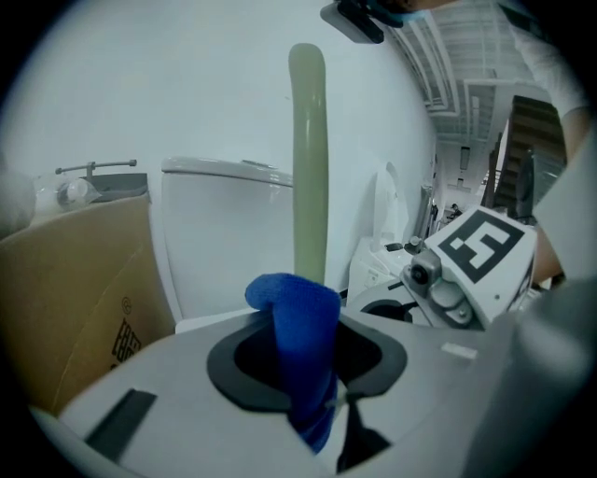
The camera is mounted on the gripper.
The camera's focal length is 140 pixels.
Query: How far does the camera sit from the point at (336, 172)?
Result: 24.3 in
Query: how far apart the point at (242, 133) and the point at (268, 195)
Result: 11.6 in
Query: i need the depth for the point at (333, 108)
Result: 19.9 in
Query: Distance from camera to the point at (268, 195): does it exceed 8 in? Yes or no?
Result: Yes
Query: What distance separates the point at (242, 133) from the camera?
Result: 14.5 in
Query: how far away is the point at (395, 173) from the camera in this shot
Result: 32.2 in
